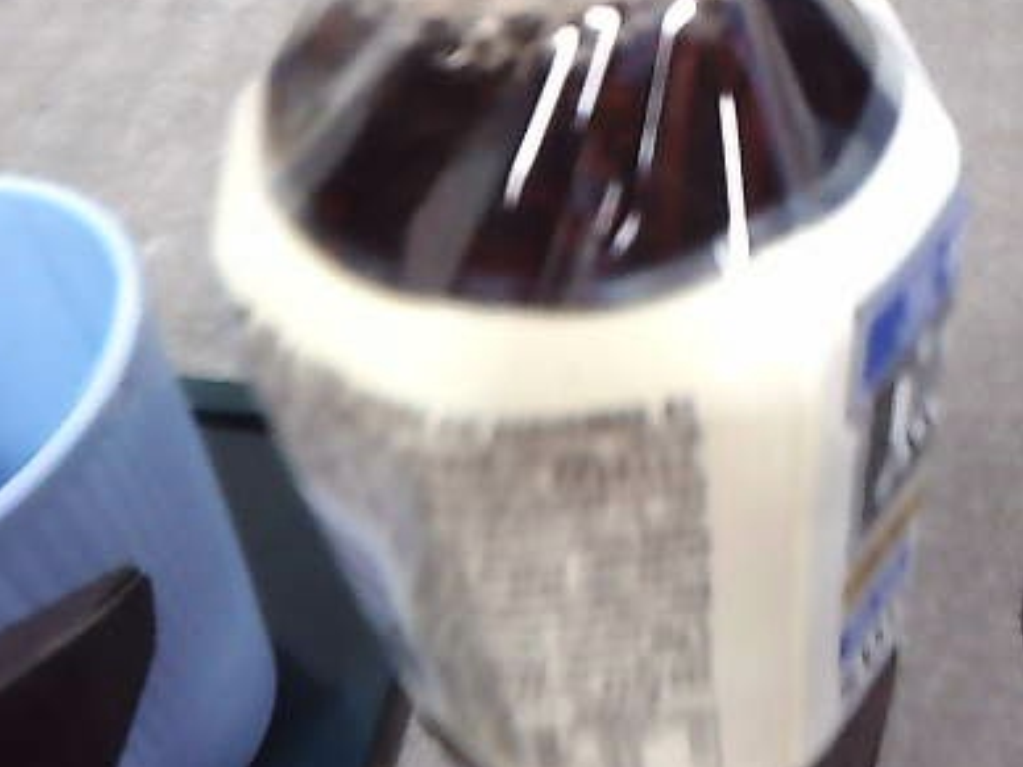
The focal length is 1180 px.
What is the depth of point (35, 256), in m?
0.199
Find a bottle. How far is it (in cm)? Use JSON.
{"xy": [586, 214], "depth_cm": 7.8}
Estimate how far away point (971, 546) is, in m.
0.255
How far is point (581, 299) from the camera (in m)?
0.078
